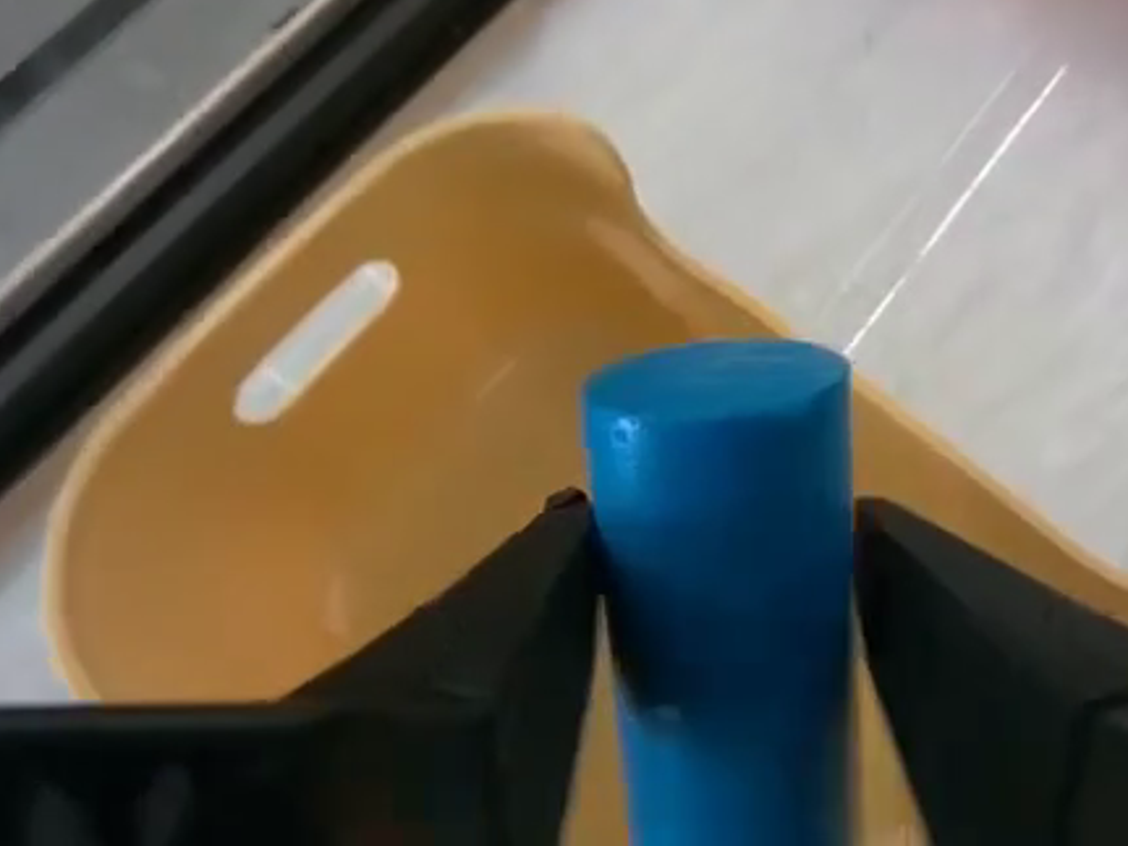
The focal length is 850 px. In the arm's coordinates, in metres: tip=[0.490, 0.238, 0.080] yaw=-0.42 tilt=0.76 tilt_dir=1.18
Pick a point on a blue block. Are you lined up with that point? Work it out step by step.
Blue block: at (721, 556)
Going straight down, the gripper lands at: (729, 530)
Error right in the image ≈ -0.003 m
Error up in the image ≈ -0.009 m
Image right, in the arm's axes = (cos(yaw), sin(yaw)) = (cos(-0.42), sin(-0.42)) = (0.913, -0.408)
Image up, in the arm's axes = (-sin(yaw), cos(yaw)) = (0.408, 0.913)
Move = error right × image right + error up × image up = -0.003 × (0.913, -0.408) + (-0.009) × (0.408, 0.913) = (-0.006, -0.007) m
New position = tip + move = (0.490, 0.238) + (-0.006, -0.007) = (0.484, 0.231) m
Length of the move = √((-0.006)² + (-0.007)²) = 0.009 m
Lined up (within 0.02 m)? 0.009 < 0.02, so yes
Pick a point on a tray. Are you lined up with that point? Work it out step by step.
Tray: at (226, 533)
Going straight down, the gripper lands at: (729, 530)
Error right in the image ≈ -0.075 m
Error up in the image ≈ 0.004 m
Image right, in the arm's axes = (cos(yaw), sin(yaw)) = (cos(-0.42), sin(-0.42)) = (0.913, -0.408)
Image up, in the arm's axes = (-sin(yaw), cos(yaw)) = (0.408, 0.913)
Move = error right × image right + error up × image up = -0.075 × (0.913, -0.408) + 0.004 × (0.408, 0.913) = (-0.067, 0.034) m
New position = tip + move = (0.490, 0.238) + (-0.067, 0.034) = (0.423, 0.272) m
Length of the move = √((-0.067)² + 0.034²) = 0.075 m
Lined up (within 0.02 m)? 0.075 ≥ 0.02, so no
